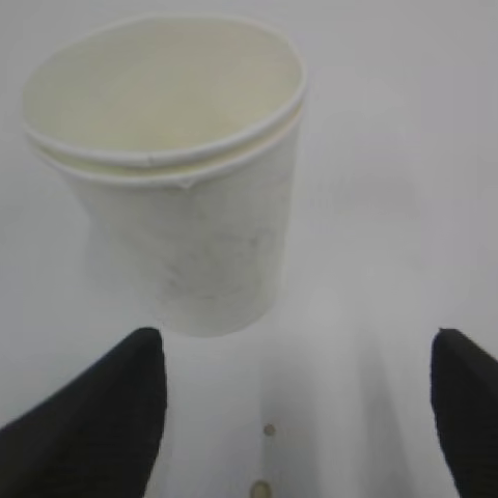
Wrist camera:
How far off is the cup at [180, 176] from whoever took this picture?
12.0cm.

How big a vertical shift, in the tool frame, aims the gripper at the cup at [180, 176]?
Up: 4.2cm.

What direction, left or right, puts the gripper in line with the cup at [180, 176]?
Left.

